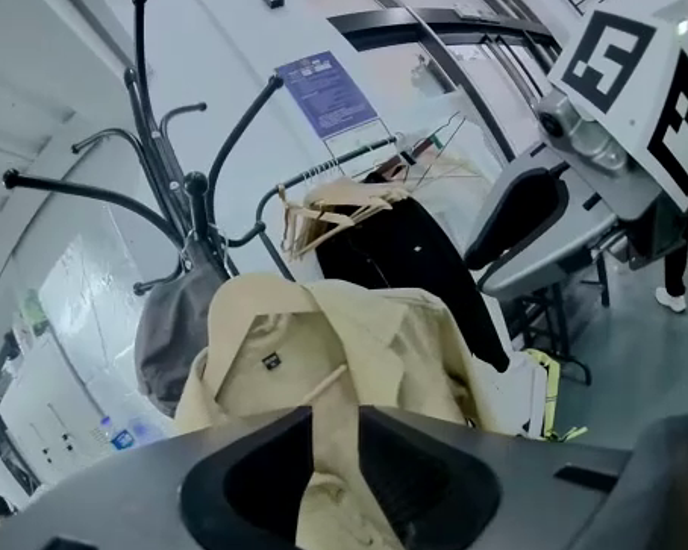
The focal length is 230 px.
From where the picture was taken, the shirt seen at 297,349 is about 10 in away.
From where the picture was taken, point 373,123 is about 38 in away.
From where the picture was taken, point 373,132 is about 38 in away.
From where the picture was taken, point 240,106 is about 34 in away.
